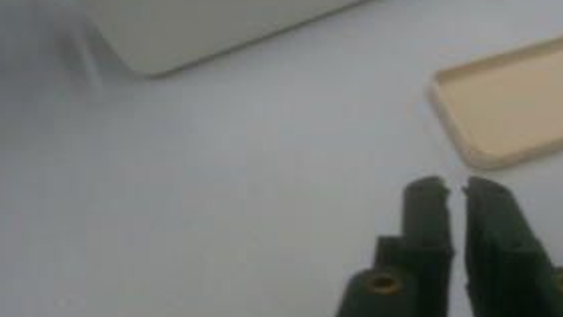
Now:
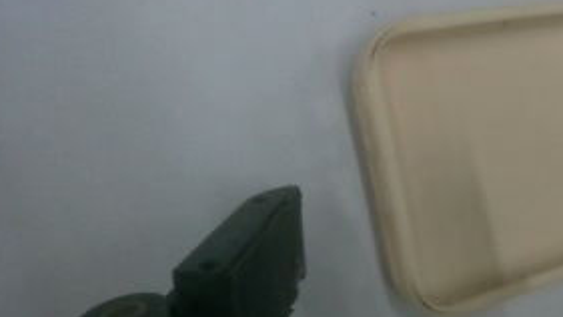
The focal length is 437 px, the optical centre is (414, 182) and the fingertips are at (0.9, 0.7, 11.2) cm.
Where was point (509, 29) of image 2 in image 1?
[499, 63]
